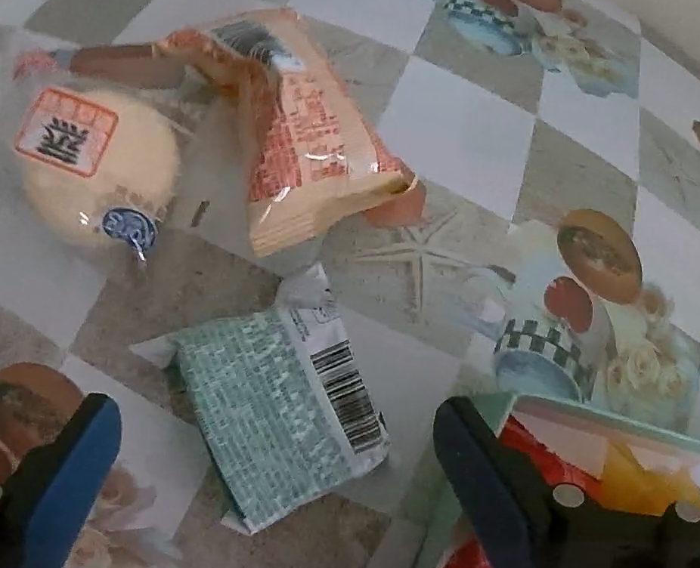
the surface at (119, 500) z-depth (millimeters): 137
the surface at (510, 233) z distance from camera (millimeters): 185
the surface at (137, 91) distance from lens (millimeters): 176
